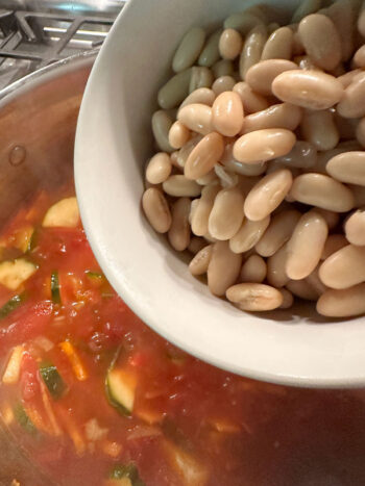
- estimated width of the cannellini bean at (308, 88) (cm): 1
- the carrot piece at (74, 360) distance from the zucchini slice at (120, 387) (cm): 2
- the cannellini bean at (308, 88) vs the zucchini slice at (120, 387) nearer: cannellini bean
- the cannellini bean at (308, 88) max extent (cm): 2
